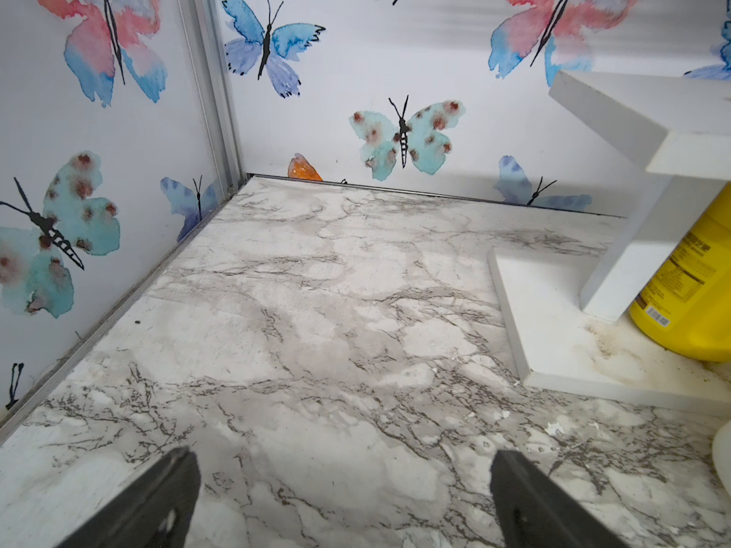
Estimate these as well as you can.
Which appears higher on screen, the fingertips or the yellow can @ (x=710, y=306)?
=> the yellow can @ (x=710, y=306)
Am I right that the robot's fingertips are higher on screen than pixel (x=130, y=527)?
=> yes
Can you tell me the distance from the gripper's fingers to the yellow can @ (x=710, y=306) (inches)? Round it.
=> 10 in
